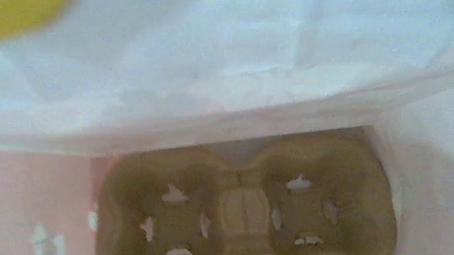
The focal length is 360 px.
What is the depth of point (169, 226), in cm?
30.2
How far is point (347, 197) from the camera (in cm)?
28.1
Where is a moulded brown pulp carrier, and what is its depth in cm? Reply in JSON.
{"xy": [307, 210], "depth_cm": 29.3}
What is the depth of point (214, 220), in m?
0.286
